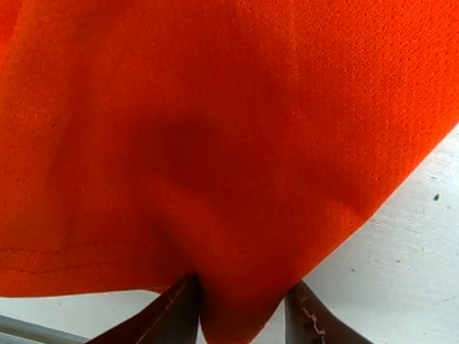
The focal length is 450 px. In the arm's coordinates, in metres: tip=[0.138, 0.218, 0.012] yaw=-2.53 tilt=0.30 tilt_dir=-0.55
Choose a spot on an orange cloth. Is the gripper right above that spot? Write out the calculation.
Orange cloth: at (237, 323)
Spot straight below the gripper: (241, 288)
Error right in the image ≈ -0.001 m
Error up in the image ≈ -0.010 m
Image right, in the arm's axes = (cos(yaw), sin(yaw)) = (cos(-2.53), sin(-2.53)) = (-0.819, -0.574)
Image up, in the arm's axes = (-sin(yaw), cos(yaw)) = (0.574, -0.819)
Move = error right * image right + error up * image up = -0.001 * (-0.819, -0.574) + (-0.010) * (0.574, -0.819) = (-0.005, 0.009) m
Goal = tip + move = (0.138, 0.218) + (-0.005, 0.009) = (0.133, 0.227) m
Length of the move = sqrt((-0.005)^2 + 0.009^2) = 0.010 m
Lined up (within 0.02 m)? 0.010 < 0.02, so yes
